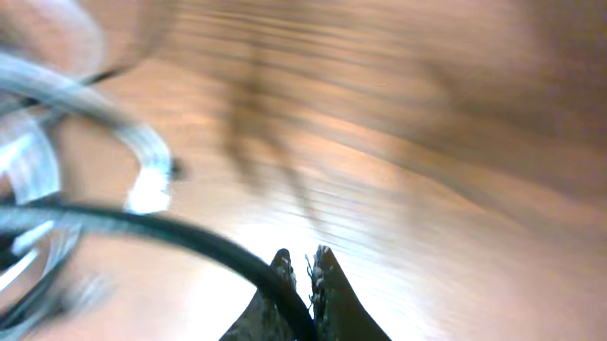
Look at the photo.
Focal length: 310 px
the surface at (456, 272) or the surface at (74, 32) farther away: surface at (74, 32)
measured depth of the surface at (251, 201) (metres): 0.20
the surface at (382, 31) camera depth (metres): 0.18
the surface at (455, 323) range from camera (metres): 0.16
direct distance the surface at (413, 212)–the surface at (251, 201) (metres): 0.10
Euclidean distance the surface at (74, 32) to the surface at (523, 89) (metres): 0.32
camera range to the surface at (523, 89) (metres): 0.16
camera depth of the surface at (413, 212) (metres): 0.17
